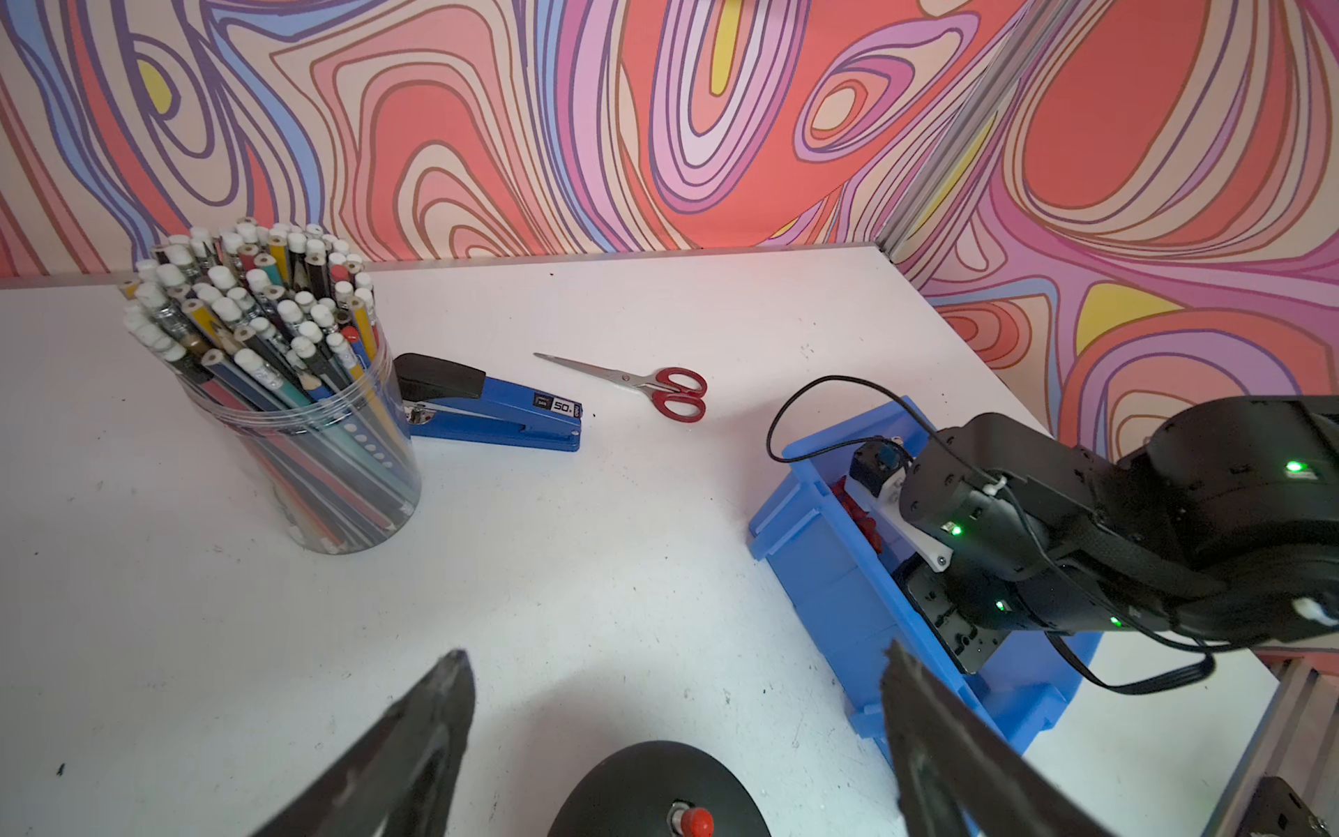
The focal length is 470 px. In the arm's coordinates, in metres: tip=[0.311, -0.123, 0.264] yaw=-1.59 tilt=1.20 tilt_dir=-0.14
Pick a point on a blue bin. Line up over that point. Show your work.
Blue bin: at (848, 600)
Spot straight below the gripper: (546, 787)
Offset right in the picture ≈ 0.191 m
Offset up in the picture ≈ 0.100 m
Picture right, in the arm's axes = (cos(yaw), sin(yaw)) = (cos(-1.59), sin(-1.59)) = (-0.019, -1.000)
Picture up, in the arm's axes = (-sin(yaw), cos(yaw)) = (1.000, -0.019)
Move = offset right × picture right + offset up × picture up = 0.191 × (-0.019, -1.000) + 0.100 × (1.000, -0.019) = (0.096, -0.193) m
Goal = tip + move = (0.311, -0.123) + (0.096, -0.193) = (0.407, -0.316) m
Length of the move = √(0.096² + (-0.193)²) = 0.216 m
Already lined up (within 0.02 m)? 0.216 ≥ 0.02, so no
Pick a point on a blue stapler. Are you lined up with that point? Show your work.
Blue stapler: at (462, 405)
Spot straight below the gripper: (546, 787)
Offset right in the picture ≈ -0.105 m
Offset up in the picture ≈ 0.220 m
Picture right, in the arm's axes = (cos(yaw), sin(yaw)) = (cos(-1.59), sin(-1.59)) = (-0.019, -1.000)
Picture up, in the arm's axes = (-sin(yaw), cos(yaw)) = (1.000, -0.019)
Move = offset right × picture right + offset up × picture up = -0.105 × (-0.019, -1.000) + 0.220 × (1.000, -0.019) = (0.222, 0.101) m
Goal = tip + move = (0.311, -0.123) + (0.222, 0.101) = (0.533, -0.022) m
Length of the move = √(0.222² + 0.101²) = 0.244 m
Lined up (within 0.02 m)? 0.244 ≥ 0.02, so no
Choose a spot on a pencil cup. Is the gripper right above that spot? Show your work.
Pencil cup: at (332, 455)
Spot straight below the gripper: (546, 787)
Offset right in the picture ≈ -0.143 m
Offset up in the picture ≈ 0.124 m
Picture right, in the arm's axes = (cos(yaw), sin(yaw)) = (cos(-1.59), sin(-1.59)) = (-0.019, -1.000)
Picture up, in the arm's axes = (-sin(yaw), cos(yaw)) = (1.000, -0.019)
Move = offset right × picture right + offset up × picture up = -0.143 × (-0.019, -1.000) + 0.124 × (1.000, -0.019) = (0.127, 0.141) m
Goal = tip + move = (0.311, -0.123) + (0.127, 0.141) = (0.438, 0.018) m
Length of the move = √(0.127² + 0.141²) = 0.190 m
Lined up (within 0.02 m)? 0.190 ≥ 0.02, so no
